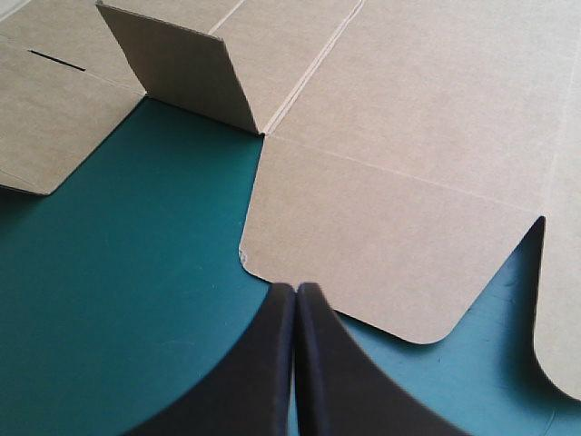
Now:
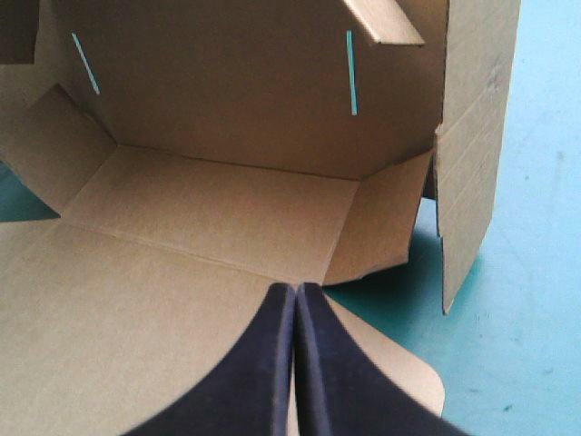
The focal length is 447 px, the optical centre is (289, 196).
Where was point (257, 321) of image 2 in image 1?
on the gripper
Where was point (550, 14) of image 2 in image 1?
out of view
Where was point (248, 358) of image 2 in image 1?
on the gripper
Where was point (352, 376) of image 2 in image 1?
on the gripper
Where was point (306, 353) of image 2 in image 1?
on the gripper
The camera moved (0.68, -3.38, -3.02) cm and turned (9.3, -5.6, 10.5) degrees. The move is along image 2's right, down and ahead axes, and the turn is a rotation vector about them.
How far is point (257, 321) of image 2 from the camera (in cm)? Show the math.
In image 1: it moves with the camera, so can't triangulate
Depth ~ 9.6 cm
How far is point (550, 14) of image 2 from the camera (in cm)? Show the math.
In image 1: out of view, so can't triangulate
Depth ~ 49.6 cm
